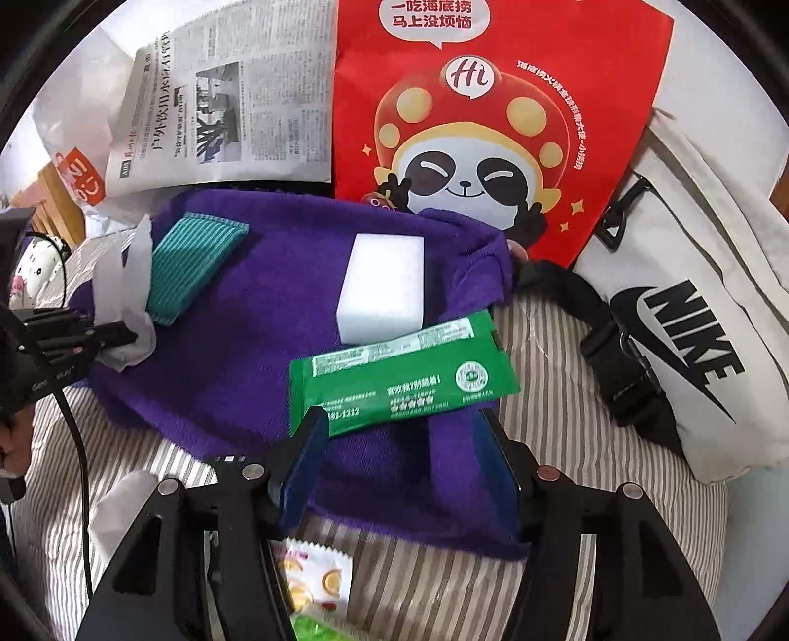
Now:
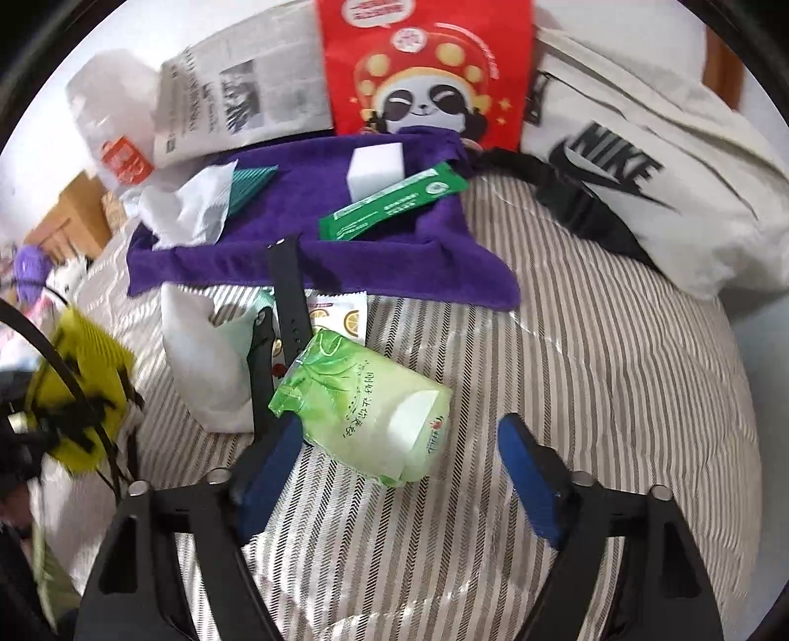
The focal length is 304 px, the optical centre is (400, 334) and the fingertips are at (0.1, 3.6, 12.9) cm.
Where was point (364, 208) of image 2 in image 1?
[357, 372]
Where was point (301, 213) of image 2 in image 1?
[269, 339]
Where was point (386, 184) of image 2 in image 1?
[395, 332]
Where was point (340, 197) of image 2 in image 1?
[324, 321]
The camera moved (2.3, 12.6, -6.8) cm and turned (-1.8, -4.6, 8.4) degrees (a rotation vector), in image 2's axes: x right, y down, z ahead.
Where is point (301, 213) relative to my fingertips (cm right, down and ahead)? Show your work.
Match in image 1: (269, 339)
Lens distortion: too large to triangulate
Depth ≈ 26.6 cm
Right of the camera ≈ -9.6 cm
Down from the camera ≈ -11.7 cm
From the fingertips = (right, down, depth) − fingertips = (-9.6, -11.7, 26.6) − (0.1, 3.6, 12.9) = (-9.7, -15.3, 13.7) cm
Would closing now pinch that exact spot? no
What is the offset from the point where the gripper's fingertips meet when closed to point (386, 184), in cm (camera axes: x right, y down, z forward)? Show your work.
Match in image 1: (395, 332)
Lens distortion: too large to triangulate
Depth ≈ 24.5 cm
Right of the camera ≈ -1.3 cm
Down from the camera ≈ -13.3 cm
From the fingertips = (right, down, depth) − fingertips = (-1.3, -13.3, 24.5) − (0.1, 3.6, 12.9) = (-1.4, -16.9, 11.6) cm
Would closing now pinch that exact spot? no
